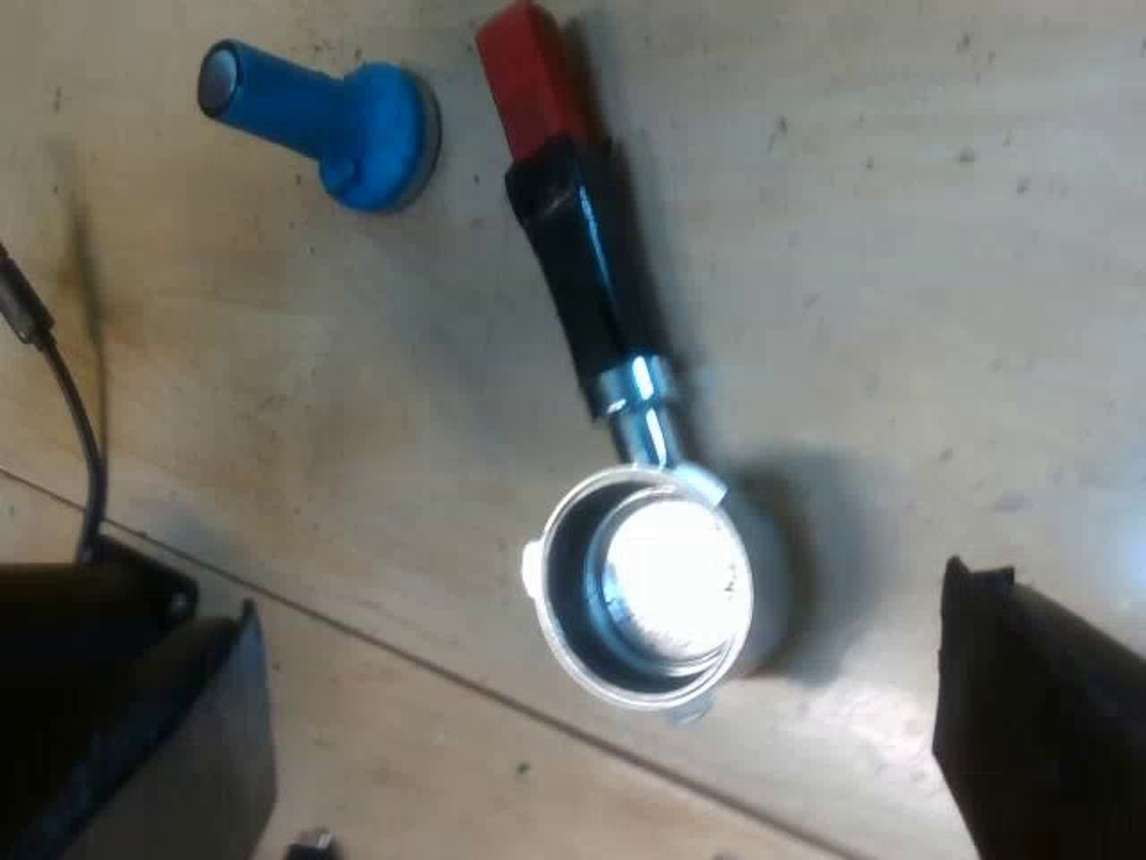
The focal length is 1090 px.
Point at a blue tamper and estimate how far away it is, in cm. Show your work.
Position in the image: (350, 117)
Opposite edges: (202, 112), (440, 147)
Span in the image = sqrt((440 - 202)^2 + (147 - 112)^2) = 241 px
True span ≈ 7.6 cm
Depth = focal length * true span / span in the image = 1090 * 7.6 / 241 = 34.4 cm
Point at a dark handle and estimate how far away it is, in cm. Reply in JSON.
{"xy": [591, 269], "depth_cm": 30.1}
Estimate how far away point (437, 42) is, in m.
0.382
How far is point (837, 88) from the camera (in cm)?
28.7
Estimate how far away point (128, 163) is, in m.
0.501
